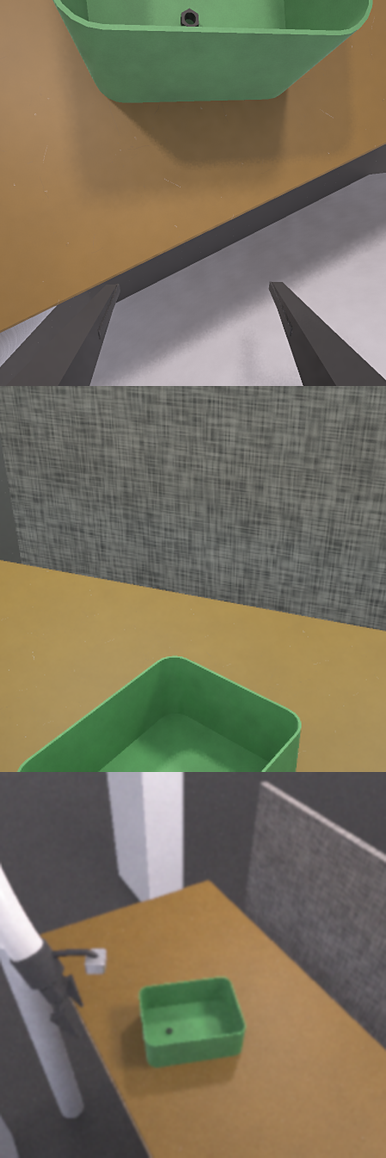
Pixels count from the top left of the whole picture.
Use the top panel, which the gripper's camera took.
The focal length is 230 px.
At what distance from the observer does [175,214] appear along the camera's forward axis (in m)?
0.19

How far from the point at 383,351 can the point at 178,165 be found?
43.2cm

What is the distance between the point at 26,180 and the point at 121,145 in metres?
0.07

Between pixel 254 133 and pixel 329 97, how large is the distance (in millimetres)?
79

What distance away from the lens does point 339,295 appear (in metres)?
0.50

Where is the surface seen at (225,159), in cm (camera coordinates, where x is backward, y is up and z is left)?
(-19.6, 2.7, -2.7)

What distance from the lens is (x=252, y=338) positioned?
18.98 inches

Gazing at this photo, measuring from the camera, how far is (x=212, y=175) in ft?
0.64

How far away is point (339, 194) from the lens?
1169mm

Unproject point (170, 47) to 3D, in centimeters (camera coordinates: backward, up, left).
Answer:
(-12.4, 7.3, 1.1)

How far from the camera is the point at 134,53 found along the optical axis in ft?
0.41

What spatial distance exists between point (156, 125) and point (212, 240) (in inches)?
38.86

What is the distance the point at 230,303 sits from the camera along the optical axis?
64.3 centimetres

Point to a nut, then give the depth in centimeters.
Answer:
[190,16], 18.9 centimeters

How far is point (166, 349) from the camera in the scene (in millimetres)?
567

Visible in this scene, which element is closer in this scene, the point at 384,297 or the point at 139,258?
the point at 139,258
